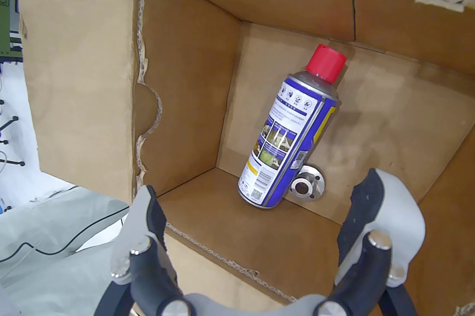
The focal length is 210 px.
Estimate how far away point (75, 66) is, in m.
0.17
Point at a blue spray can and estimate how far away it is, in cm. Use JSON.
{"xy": [291, 131], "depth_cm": 21.7}
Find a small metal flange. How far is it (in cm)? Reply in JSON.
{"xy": [308, 188], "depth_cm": 28.2}
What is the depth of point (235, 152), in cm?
33.1
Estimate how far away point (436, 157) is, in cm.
22.0
